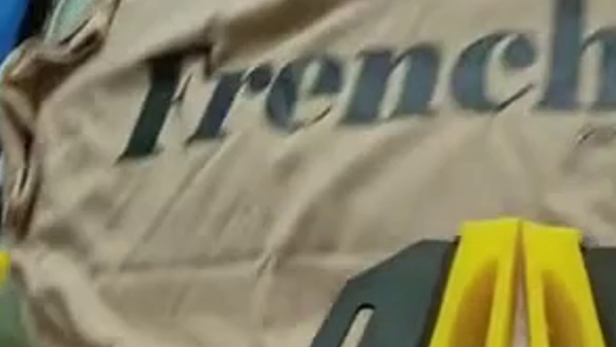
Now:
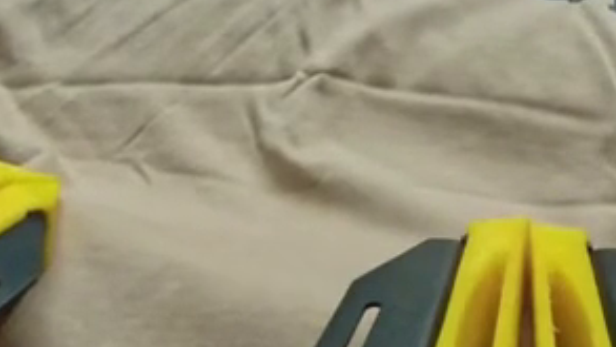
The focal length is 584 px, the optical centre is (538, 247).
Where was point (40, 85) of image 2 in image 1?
[106, 274]
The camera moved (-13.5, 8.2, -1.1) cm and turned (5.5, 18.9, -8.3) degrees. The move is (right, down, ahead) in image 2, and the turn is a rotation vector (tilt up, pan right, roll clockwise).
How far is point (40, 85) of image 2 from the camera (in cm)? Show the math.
Match in image 1: (106, 274)
Lens distortion: too large to triangulate
Estimated depth ≈ 23.4 cm
